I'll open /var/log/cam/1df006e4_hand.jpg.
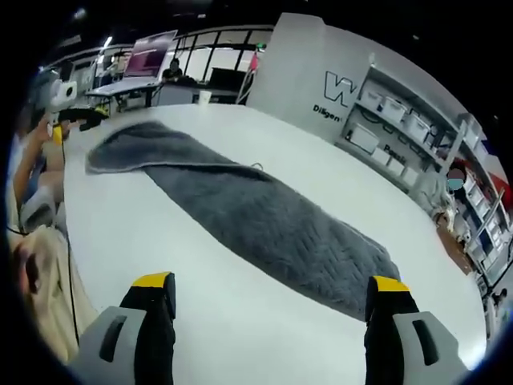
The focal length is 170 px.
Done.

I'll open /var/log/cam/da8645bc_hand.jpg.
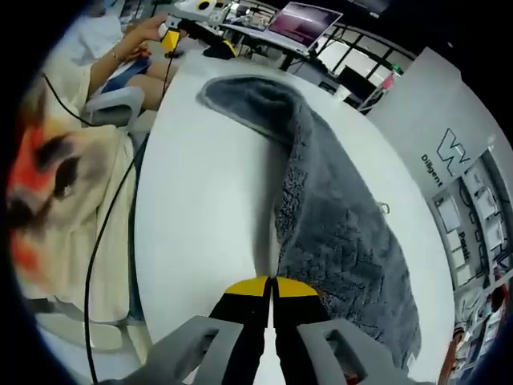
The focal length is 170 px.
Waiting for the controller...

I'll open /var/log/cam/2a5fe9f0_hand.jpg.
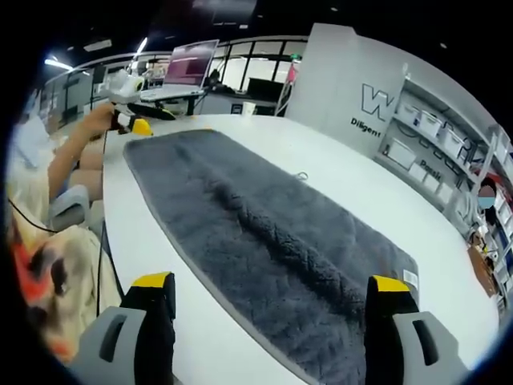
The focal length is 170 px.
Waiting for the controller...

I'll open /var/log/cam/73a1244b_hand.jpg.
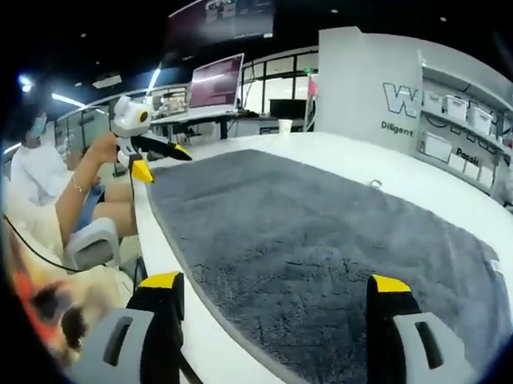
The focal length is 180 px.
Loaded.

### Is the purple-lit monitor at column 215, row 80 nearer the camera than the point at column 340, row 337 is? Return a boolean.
false

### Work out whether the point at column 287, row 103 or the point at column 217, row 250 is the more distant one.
the point at column 287, row 103

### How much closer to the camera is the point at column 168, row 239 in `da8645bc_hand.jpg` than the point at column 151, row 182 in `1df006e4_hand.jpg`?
5.0 inches

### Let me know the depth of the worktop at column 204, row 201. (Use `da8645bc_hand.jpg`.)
5.5 inches

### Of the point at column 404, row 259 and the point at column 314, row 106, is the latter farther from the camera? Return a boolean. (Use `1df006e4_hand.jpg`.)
true

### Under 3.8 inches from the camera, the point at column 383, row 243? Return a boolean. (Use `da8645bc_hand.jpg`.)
false

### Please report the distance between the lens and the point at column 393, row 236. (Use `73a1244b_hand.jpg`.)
6.4 inches

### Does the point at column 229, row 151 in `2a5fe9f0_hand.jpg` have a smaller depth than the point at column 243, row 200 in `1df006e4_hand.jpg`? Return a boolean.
false

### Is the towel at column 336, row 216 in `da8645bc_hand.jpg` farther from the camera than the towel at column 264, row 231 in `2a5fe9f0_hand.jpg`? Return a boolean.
false

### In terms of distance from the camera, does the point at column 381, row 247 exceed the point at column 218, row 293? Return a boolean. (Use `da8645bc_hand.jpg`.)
true

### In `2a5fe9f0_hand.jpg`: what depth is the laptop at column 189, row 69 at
20.7 inches

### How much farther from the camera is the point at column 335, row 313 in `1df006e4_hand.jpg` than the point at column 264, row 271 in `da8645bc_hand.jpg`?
1.3 inches

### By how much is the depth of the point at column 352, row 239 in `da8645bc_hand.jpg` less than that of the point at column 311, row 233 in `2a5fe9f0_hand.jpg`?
4.0 inches

